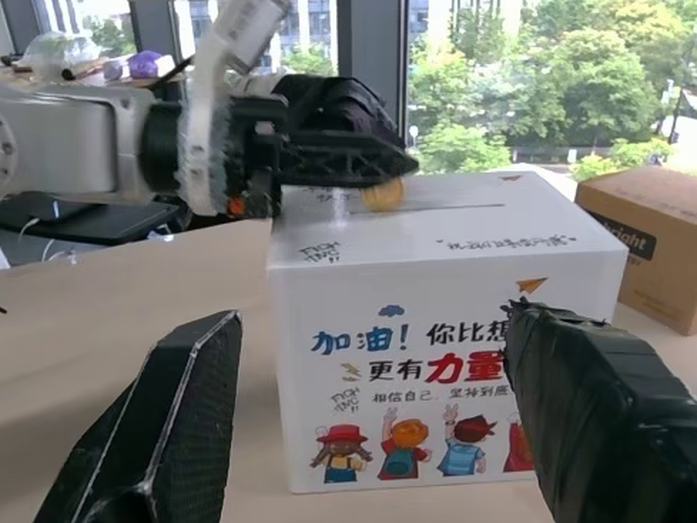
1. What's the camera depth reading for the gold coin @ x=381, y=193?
About 300 mm.
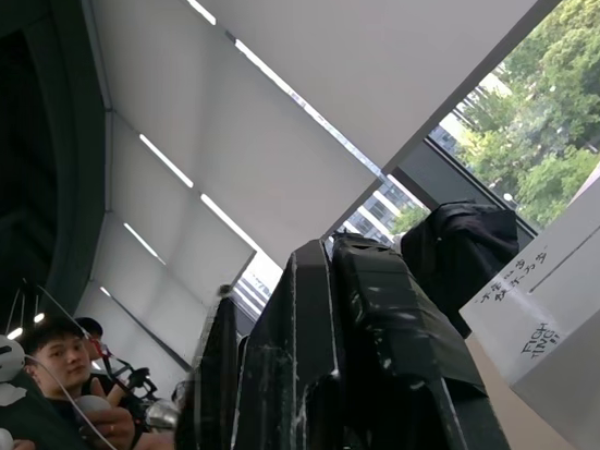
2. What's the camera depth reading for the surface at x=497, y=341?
About 241 mm.
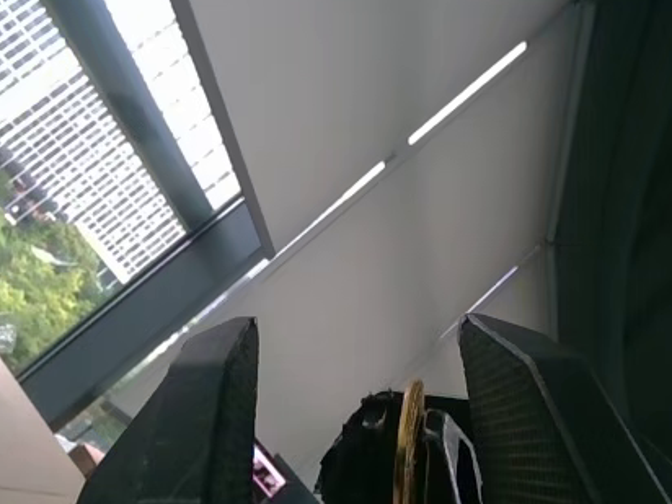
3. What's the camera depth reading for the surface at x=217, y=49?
About 1053 mm.
